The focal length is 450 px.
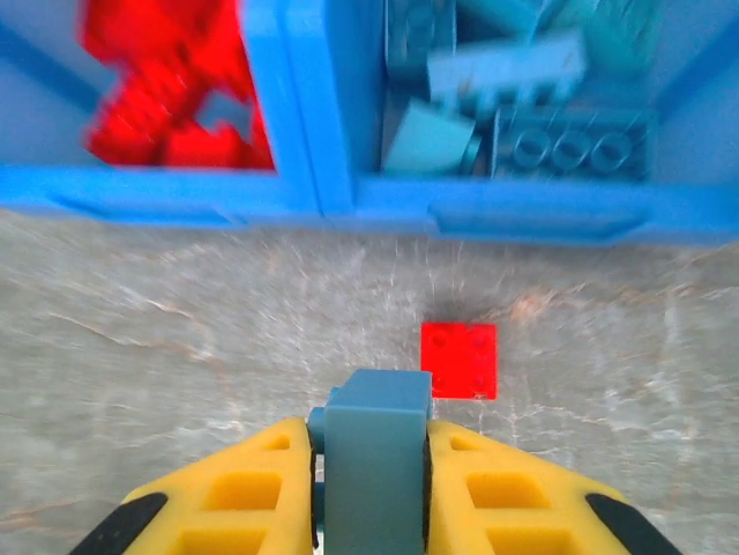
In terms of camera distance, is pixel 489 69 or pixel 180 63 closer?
pixel 489 69

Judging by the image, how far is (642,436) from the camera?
0.194m

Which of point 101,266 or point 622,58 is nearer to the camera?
point 622,58

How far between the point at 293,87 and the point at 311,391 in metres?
0.139

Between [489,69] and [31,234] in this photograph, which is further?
[31,234]

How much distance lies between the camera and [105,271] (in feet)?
0.769

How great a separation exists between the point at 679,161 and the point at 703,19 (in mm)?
60

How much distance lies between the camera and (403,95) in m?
0.218

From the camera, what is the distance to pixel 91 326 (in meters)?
0.232

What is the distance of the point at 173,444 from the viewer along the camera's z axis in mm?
219

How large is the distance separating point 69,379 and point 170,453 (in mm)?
67

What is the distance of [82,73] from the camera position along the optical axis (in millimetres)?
222

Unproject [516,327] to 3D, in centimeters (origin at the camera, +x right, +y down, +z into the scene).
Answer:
(6.5, 2.5, 20.6)

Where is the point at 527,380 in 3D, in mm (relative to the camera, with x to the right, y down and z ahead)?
(69, 48, 203)

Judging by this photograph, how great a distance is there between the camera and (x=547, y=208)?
15.5 cm

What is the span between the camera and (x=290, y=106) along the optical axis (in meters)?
0.132

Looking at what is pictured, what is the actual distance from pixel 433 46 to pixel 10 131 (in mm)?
183
